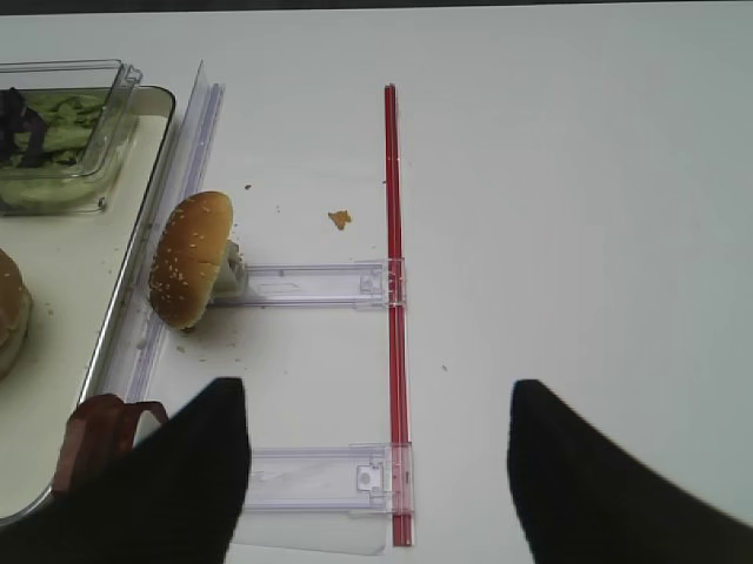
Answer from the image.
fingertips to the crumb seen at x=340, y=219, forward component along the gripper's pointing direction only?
Looks like 12.9 in.
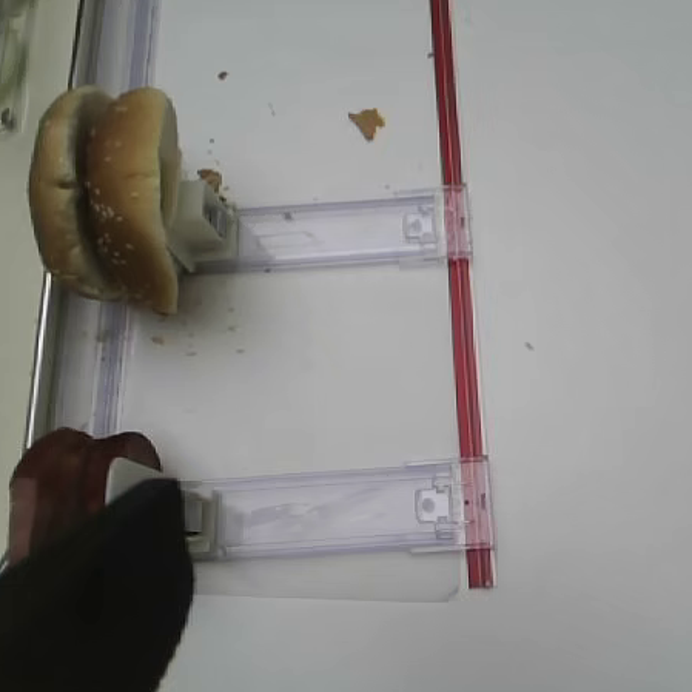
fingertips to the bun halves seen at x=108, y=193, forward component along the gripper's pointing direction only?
Looks like 7.0 in.
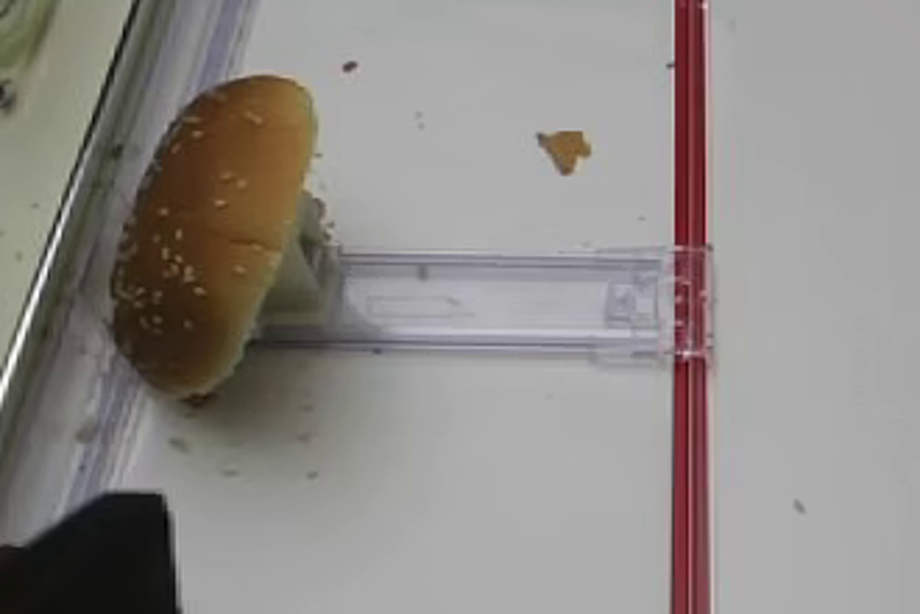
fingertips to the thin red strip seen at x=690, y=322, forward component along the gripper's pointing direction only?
Looks like 10.6 in.
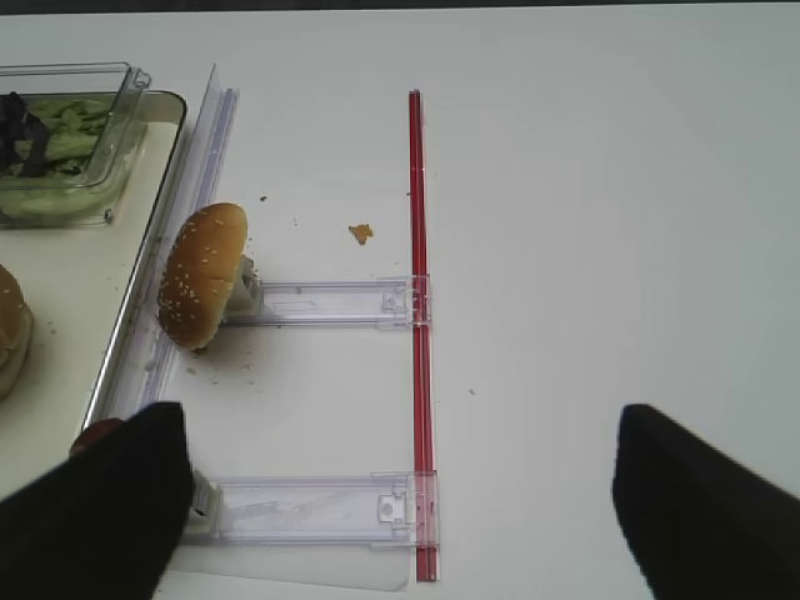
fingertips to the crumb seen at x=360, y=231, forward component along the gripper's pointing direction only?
Looks like 12.9 in.
